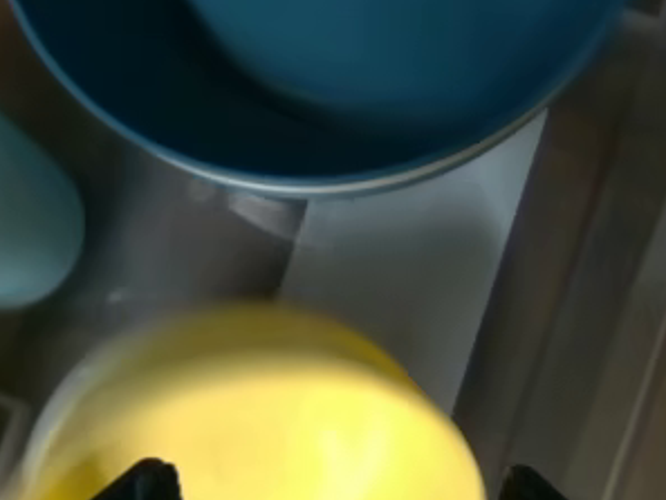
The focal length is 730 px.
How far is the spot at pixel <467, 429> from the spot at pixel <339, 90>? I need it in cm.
12.5 cm.
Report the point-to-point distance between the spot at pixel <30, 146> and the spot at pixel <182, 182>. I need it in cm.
5.6 cm.
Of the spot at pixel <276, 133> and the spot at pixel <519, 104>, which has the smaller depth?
The spot at pixel <519, 104>.
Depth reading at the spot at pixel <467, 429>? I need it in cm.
25.6 cm.
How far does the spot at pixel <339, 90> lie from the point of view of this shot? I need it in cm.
24.2 cm.
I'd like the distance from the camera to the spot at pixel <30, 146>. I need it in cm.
24.1 cm.
